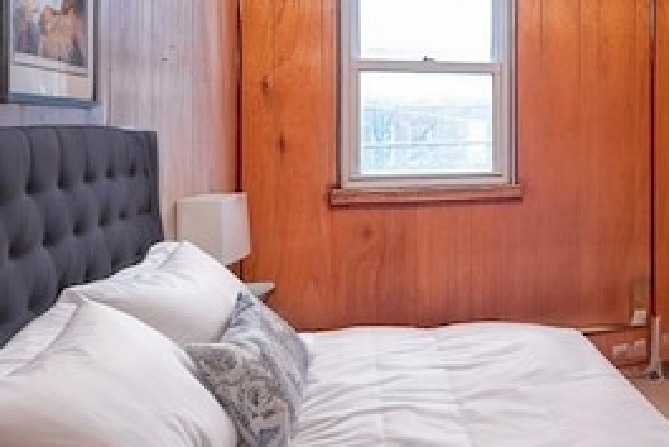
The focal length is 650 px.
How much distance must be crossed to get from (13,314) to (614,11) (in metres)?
3.39

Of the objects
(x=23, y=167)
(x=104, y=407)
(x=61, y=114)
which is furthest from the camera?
(x=61, y=114)

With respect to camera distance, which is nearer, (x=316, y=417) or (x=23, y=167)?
(x=23, y=167)

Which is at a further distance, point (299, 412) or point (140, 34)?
point (140, 34)

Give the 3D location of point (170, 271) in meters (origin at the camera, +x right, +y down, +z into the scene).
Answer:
(-0.39, 0.11, 1.90)

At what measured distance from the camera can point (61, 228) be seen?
169 cm

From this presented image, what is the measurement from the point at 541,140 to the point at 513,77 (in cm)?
41

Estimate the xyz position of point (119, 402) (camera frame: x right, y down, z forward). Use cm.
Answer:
(-33, 29, 129)

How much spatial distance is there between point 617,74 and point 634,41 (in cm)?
23

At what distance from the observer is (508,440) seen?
1.60m

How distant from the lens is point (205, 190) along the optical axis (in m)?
3.11

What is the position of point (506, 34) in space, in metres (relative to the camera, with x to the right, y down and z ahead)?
(1.00, -1.10, 3.60)

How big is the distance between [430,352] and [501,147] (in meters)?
1.86

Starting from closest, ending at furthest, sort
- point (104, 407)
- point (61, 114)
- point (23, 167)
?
point (104, 407)
point (23, 167)
point (61, 114)

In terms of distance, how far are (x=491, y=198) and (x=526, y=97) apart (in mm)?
629

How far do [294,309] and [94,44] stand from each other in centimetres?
214

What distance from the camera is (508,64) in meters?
3.62

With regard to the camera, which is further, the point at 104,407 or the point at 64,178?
the point at 64,178

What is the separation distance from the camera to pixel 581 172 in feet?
12.2

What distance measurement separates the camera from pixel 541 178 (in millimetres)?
3713

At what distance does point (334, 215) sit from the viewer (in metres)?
3.73

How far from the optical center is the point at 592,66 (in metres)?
3.62

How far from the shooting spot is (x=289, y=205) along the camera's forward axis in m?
3.73
